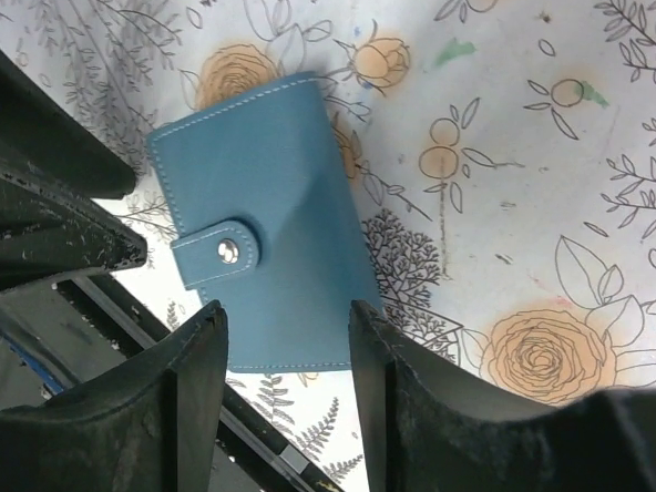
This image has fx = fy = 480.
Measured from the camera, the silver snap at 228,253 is 0.178 m away.
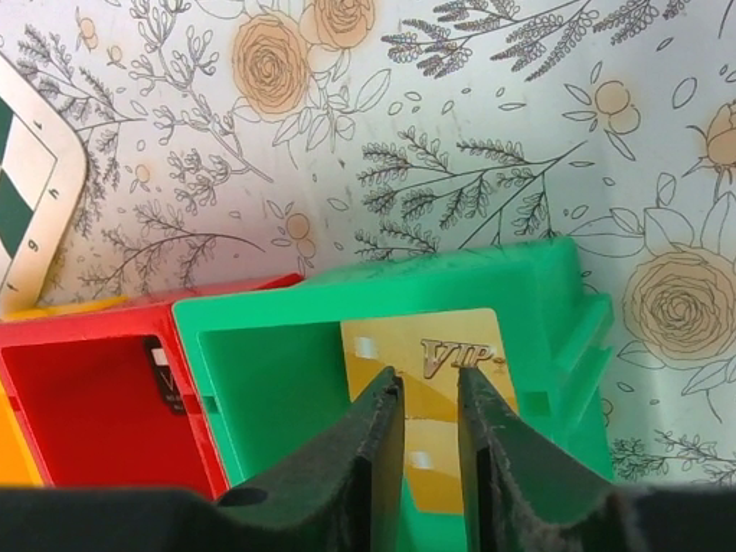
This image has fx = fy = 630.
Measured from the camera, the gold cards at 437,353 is 0.224 m away.
